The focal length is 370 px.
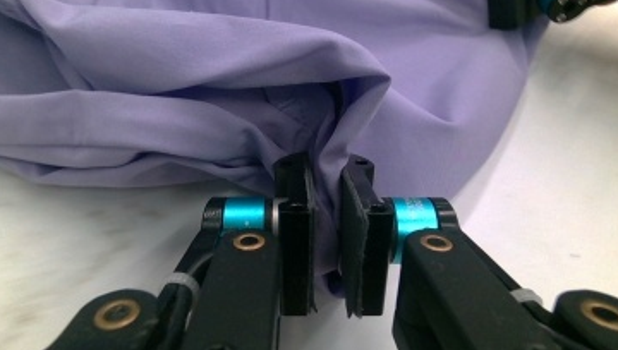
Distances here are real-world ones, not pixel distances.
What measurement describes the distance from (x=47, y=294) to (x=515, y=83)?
19.6 cm

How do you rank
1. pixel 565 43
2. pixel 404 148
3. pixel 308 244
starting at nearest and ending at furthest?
pixel 308 244 → pixel 404 148 → pixel 565 43

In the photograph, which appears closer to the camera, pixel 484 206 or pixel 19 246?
pixel 19 246

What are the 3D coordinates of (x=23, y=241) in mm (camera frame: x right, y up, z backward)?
(-71, -16, -88)

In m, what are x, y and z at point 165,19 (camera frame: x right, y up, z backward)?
(-0.037, 0.040, -0.094)

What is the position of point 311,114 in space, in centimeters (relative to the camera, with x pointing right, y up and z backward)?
(0.1, 1.8, -10.9)

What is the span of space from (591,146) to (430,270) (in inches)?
6.19

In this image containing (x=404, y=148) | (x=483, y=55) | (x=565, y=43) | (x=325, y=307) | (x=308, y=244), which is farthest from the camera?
(x=565, y=43)

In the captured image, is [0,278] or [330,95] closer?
[0,278]

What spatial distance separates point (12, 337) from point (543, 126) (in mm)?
204

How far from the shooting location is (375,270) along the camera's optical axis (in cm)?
7.6

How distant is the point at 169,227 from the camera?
0.10m

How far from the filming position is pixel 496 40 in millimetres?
184

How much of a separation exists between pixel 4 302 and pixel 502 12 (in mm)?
216

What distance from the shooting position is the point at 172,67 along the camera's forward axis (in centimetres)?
9.3

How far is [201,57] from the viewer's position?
0.09 meters

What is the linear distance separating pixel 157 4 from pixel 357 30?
79mm

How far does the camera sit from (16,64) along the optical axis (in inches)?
3.87

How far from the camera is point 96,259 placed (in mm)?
91

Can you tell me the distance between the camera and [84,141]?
88 mm

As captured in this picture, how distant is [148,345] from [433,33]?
177mm

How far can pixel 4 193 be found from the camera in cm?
9.2

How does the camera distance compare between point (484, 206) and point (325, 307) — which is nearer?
point (325, 307)
